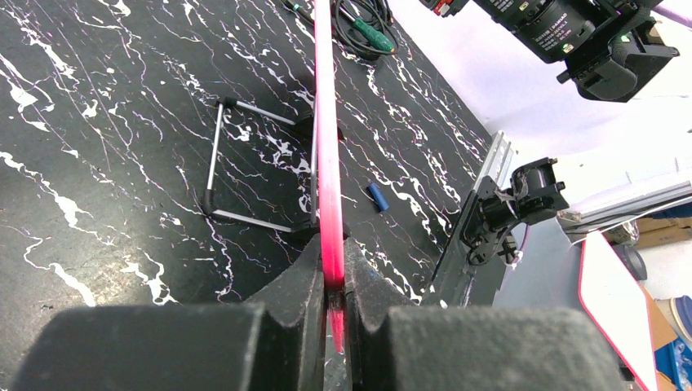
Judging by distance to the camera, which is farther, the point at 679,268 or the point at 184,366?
the point at 679,268

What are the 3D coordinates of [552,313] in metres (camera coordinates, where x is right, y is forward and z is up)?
(0.020, 0.033, -0.011)

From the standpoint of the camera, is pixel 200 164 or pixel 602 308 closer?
pixel 200 164

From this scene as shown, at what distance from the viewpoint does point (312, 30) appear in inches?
22.86

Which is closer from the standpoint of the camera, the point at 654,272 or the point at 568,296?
the point at 568,296

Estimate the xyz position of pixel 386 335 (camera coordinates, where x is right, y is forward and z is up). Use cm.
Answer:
(0.5, 3.6, -1.4)

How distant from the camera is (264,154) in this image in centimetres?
42.9

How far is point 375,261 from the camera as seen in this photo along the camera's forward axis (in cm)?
46.2

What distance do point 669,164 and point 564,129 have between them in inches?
12.84

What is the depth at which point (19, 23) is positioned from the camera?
1.072 feet

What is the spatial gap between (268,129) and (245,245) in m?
0.157

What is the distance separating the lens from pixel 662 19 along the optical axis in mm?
333

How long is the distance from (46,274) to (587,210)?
933mm

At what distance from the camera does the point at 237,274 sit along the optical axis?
353 mm

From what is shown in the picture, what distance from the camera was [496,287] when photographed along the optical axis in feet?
1.946

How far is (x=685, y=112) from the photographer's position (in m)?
0.652

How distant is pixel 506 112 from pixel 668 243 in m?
2.498
